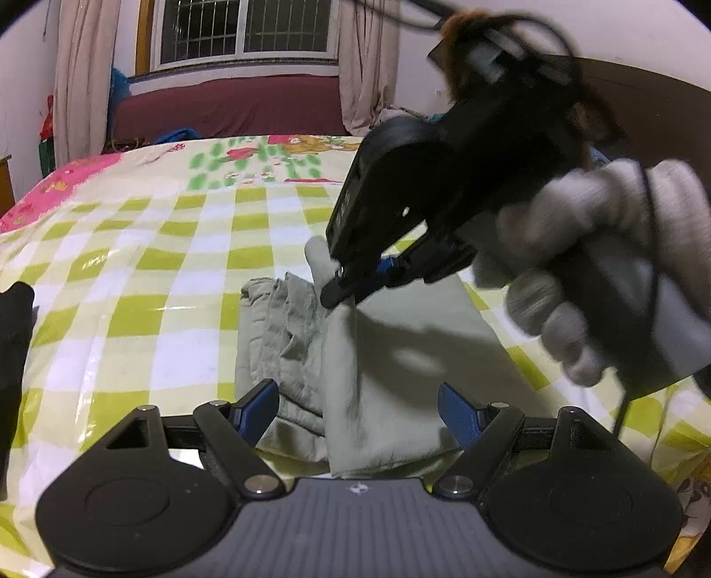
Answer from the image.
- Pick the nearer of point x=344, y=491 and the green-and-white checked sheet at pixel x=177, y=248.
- Point x=344, y=491.
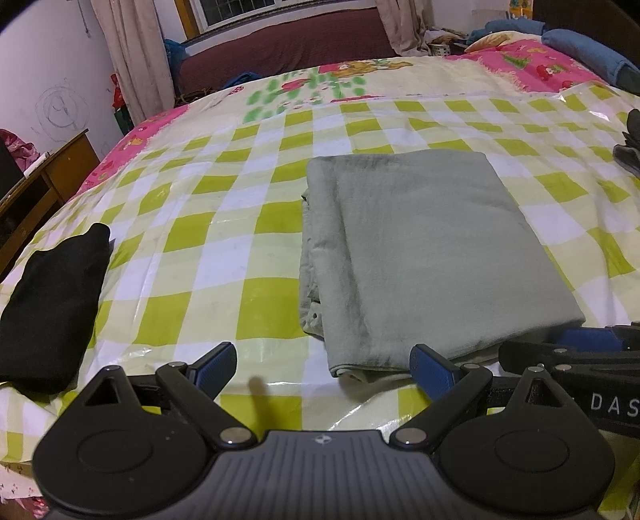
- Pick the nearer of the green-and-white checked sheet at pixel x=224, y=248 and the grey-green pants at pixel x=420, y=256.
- The grey-green pants.
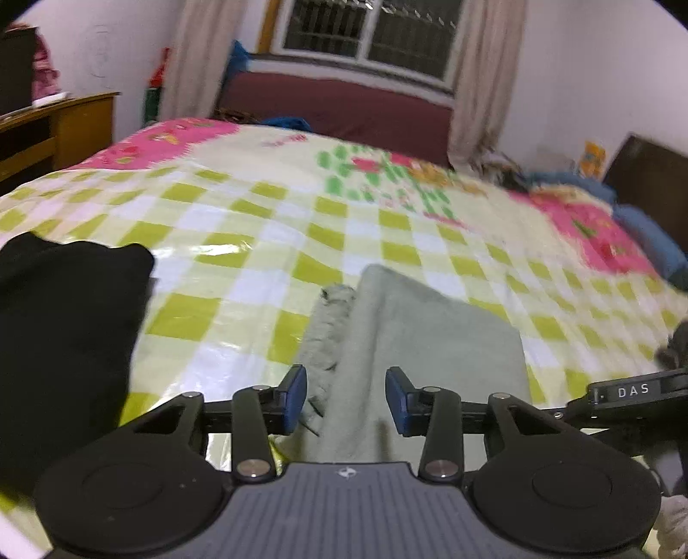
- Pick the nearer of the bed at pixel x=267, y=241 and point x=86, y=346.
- Point x=86, y=346.
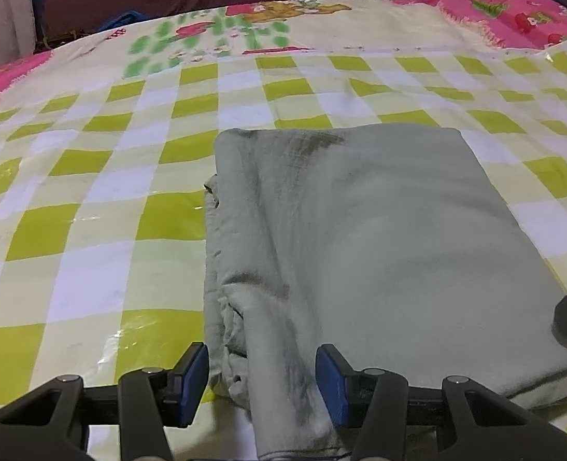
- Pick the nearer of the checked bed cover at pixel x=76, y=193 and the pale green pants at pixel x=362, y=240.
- The pale green pants.
